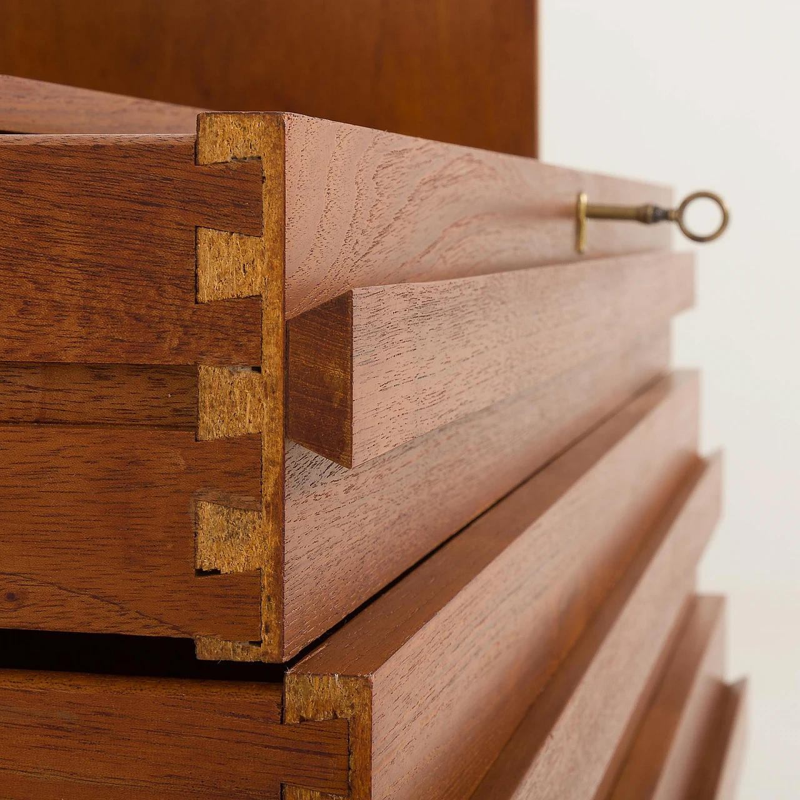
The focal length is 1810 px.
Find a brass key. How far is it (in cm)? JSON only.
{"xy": [647, 215], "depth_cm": 71.9}
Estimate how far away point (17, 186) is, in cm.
43.0
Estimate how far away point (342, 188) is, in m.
0.446
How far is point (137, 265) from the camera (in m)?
0.424
